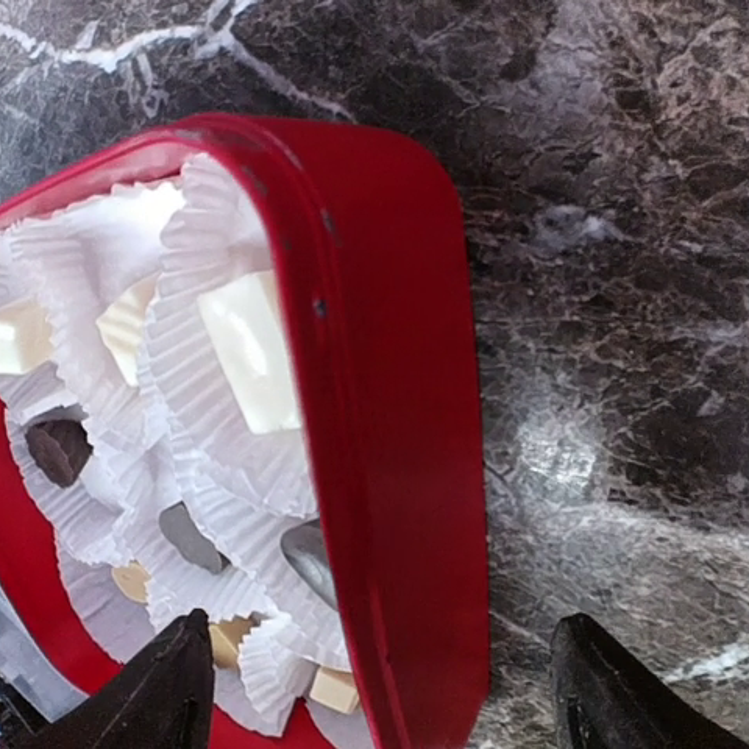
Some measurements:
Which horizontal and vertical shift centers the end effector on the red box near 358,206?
Just 3 millimeters to the left and 78 millimeters up.
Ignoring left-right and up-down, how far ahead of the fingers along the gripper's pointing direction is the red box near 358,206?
About 11 millimeters, forward only.
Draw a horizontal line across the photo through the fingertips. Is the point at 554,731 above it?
No.
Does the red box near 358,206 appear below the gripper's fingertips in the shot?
No.
